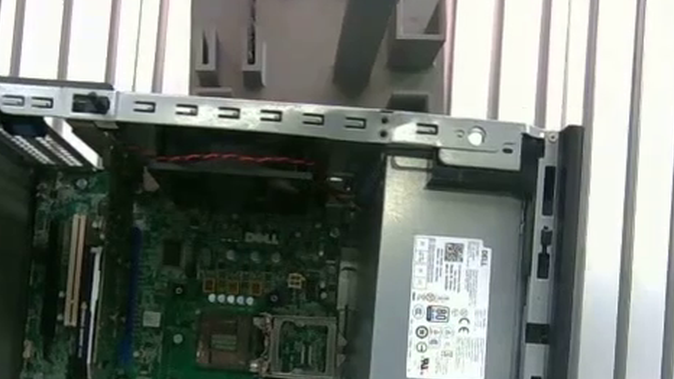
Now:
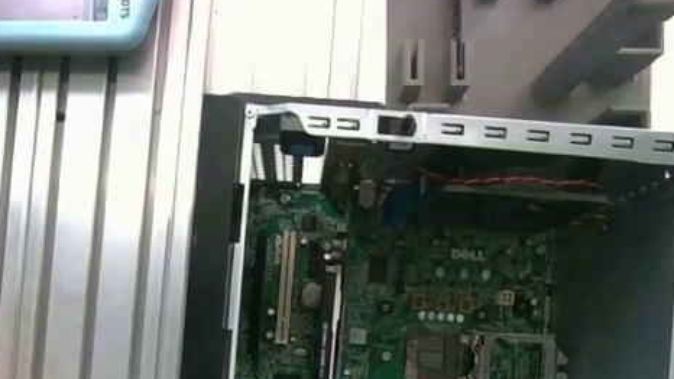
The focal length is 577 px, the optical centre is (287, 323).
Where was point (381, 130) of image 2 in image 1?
[75, 109]
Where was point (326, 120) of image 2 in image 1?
[20, 99]
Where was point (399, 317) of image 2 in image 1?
[193, 300]
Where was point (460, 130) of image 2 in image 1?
[152, 108]
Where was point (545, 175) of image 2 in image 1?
[249, 153]
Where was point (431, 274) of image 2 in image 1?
[224, 257]
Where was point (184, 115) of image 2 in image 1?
out of view
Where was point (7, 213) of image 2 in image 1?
out of view
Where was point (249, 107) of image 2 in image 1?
out of view
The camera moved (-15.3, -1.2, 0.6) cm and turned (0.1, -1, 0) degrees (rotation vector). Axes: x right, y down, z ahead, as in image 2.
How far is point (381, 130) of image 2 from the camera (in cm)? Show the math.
Same point in image 1: (75, 109)
Lens distortion: small
Corrected for the turn = (75, 109) rotated by (-0.1, 1, 0) degrees = (86, 111)
Shift in x = 86 - 381 = -295 px
Pixels from centre = 86 - 287 = -201 px
Depth = (focal length * move right - pixels from centre * move ahead) / shift = (577 * (-15.3) - (-201) * 0.6) / (-295) = (-8828.1 - (-120.6)) / (-295) = -8707.5 / (-295) = 29.5 cm
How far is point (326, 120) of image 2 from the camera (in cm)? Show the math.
Same point in image 1: (20, 99)
Lens distortion: small
Corrected for the turn = (20, 99) rotated by (-0.1, 1, 0) degrees = (32, 102)
Shift in x = 32 - 326 = -294 px
Pixels from centre = 32 - 287 = -255 px
Depth = (focal length * move right - pixels from centre * move ahead) / shift = (577 * (-15.3) - (-255) * 0.6) / (-294) = (-8828.1 - (-153)) / (-294) = -8675.1 / (-294) = 29.5 cm
